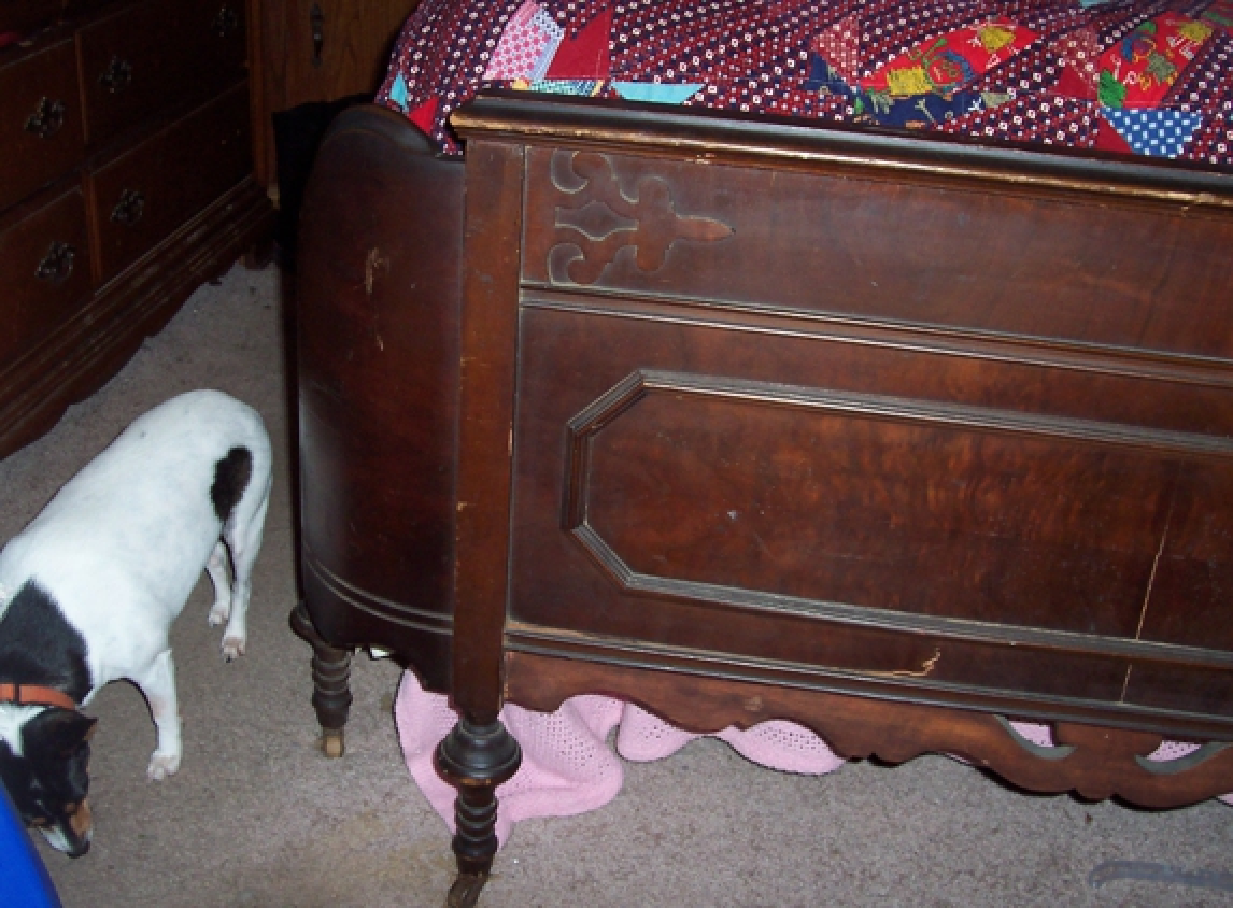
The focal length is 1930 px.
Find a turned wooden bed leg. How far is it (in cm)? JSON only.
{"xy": [326, 683], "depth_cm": 241.3}
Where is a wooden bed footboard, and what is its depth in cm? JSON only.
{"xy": [377, 396], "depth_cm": 194.6}
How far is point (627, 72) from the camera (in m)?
1.929
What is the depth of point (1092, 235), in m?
1.793
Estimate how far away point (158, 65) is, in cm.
320.7
